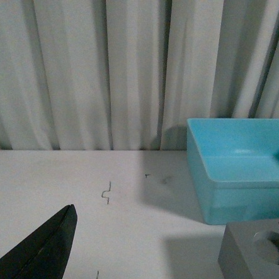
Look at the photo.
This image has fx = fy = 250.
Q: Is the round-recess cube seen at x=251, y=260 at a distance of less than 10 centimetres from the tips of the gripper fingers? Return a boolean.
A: false
